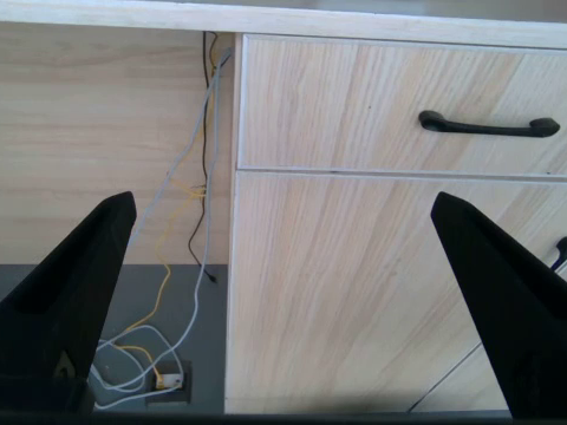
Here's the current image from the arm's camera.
**Question:** Which is nearer to us in this shot, pixel (x=474, y=104) or pixel (x=121, y=80)?
**Answer:** Pixel (x=474, y=104)

**Question:** How far would I have to move to get from pixel (x=434, y=124) to pixel (x=474, y=104) in a straight line?
**Answer:** 3.6 centimeters

**Question:** Find the depth of pixel (x=160, y=246).
**Answer:** 115.7 centimeters

**Question:** For the log: distance between pixel (x=160, y=246) and pixel (x=119, y=59)?
**Answer:** 56.2 centimeters

**Question:** Please tell me the depth of pixel (x=565, y=71) as seen from the camera.
**Answer:** 33.2 centimeters

**Question:** Range to pixel (x=119, y=59)?
**Answer:** 76.6 centimeters

**Question:** How far into the scene is pixel (x=416, y=250), counting from the camera?
**Answer:** 46.7 centimeters

